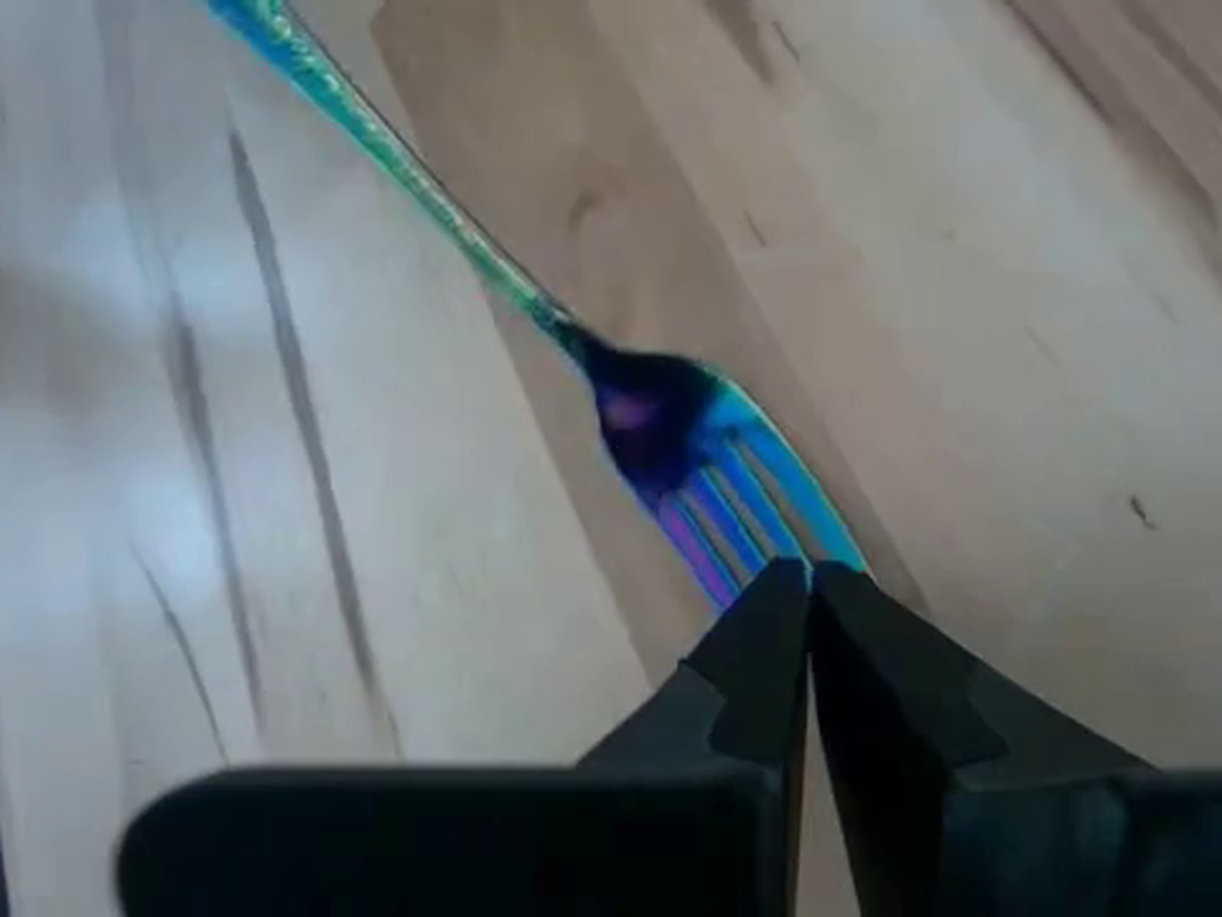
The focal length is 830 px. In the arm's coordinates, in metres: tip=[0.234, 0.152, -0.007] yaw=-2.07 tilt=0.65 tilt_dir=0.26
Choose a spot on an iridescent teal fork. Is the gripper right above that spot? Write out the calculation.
Iridescent teal fork: pixel (714, 469)
Where the gripper would land: (838, 592)
Gap right in the picture ≈ -0.019 m
Gap up in the picture ≈ 0.017 m
Picture right, in the arm's axes = (cos(yaw), sin(yaw)) = (cos(-2.07), sin(-2.07)) = (-0.479, -0.878)
Picture up, in the arm's axes = (-sin(yaw), cos(yaw)) = (0.878, -0.479)
Move = gap right · picture right + gap up · picture up = -0.019 · (-0.479, -0.878) + 0.017 · (0.878, -0.479) = (0.024, 0.009) m
New position = tip + move = (0.234, 0.152) + (0.024, 0.009) = (0.258, 0.161) m
Length of the move = √(0.024² + 0.009²) = 0.026 m
Lined up (within 0.02 m)? 0.026 ≥ 0.02, so no
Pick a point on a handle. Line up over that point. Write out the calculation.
Handle: pixel (283, 39)
Where the gripper would land: (838, 592)
Gap right in the picture ≈ -0.134 m
Gap up in the picture ≈ 0.121 m
Picture right, in the arm's axes = (cos(yaw), sin(yaw)) = (cos(-2.07), sin(-2.07)) = (-0.479, -0.878)
Picture up, in the arm's axes = (-sin(yaw), cos(yaw)) = (0.878, -0.479)
Move = gap right · picture right + gap up · picture up = -0.134 · (-0.479, -0.878) + 0.121 · (0.878, -0.479) = (0.170, 0.060) m
New position = tip + move = (0.234, 0.152) + (0.170, 0.060) = (0.404, 0.212) m
Length of the move = √(0.170² + 0.060²) = 0.180 m
Lined up before moving (within 0.02 m)? 0.180 ≥ 0.02, so no
